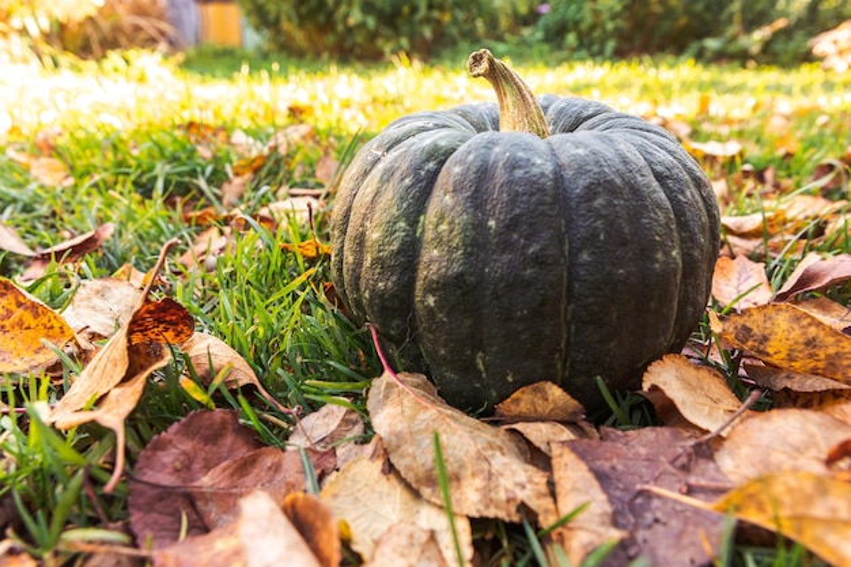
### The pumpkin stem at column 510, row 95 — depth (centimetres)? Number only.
49

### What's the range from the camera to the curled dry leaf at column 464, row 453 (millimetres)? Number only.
389

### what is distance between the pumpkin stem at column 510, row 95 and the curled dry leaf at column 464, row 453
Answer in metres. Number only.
0.20

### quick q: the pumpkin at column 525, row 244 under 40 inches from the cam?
Yep

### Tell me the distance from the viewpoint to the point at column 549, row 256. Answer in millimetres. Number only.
417

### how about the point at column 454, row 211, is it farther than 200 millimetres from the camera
Yep

